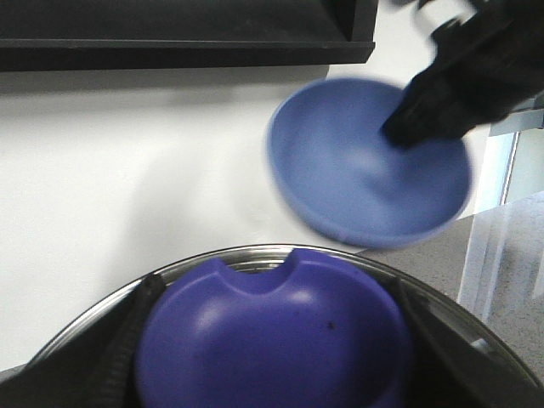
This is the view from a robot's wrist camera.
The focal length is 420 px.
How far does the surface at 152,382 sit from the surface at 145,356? 0.5 centimeters.
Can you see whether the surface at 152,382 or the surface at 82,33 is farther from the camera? The surface at 82,33.
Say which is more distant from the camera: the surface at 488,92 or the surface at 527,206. The surface at 527,206.
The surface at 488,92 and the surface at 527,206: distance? 72.1 centimeters.
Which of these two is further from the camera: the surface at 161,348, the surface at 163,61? The surface at 163,61.
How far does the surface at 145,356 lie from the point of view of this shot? 8.6 centimeters.
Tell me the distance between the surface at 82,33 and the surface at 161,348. 30.3 centimeters.
